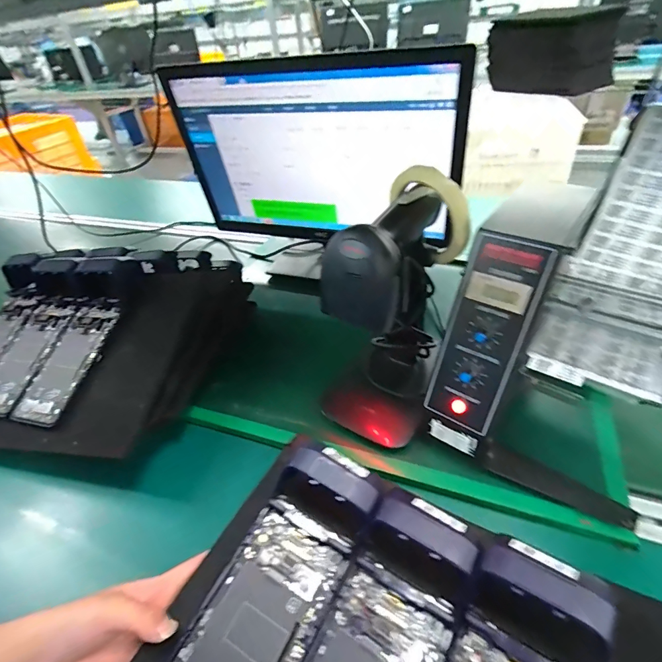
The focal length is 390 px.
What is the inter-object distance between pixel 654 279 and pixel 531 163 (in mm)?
992

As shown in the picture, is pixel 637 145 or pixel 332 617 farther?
pixel 637 145

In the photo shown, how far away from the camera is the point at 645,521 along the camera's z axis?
0.366 meters

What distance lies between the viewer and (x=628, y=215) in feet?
1.115

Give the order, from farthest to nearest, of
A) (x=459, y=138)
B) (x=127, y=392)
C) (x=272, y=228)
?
(x=272, y=228) > (x=459, y=138) > (x=127, y=392)

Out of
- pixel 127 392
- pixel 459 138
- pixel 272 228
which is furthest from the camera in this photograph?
pixel 272 228

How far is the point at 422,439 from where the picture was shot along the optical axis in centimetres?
41.8

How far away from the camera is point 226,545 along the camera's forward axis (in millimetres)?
320

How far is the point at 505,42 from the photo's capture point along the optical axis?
1429 millimetres

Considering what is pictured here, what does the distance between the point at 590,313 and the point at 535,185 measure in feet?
3.399

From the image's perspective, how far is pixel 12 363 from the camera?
49.5 cm

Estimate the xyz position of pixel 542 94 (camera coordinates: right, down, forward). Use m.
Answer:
(0.777, -0.870, 1.429)

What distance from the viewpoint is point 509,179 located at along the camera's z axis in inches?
46.63

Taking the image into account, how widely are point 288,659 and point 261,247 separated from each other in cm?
67.4

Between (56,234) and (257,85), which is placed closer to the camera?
(257,85)

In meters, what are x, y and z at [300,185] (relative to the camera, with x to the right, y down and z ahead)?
(-0.048, -0.230, 0.617)

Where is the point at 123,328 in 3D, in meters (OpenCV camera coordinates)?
(-0.258, -0.004, 0.482)

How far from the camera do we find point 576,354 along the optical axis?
326 mm

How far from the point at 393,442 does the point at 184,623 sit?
0.797ft

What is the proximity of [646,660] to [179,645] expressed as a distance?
1.028 ft

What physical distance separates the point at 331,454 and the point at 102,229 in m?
0.892

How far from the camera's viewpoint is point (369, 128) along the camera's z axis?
0.523m
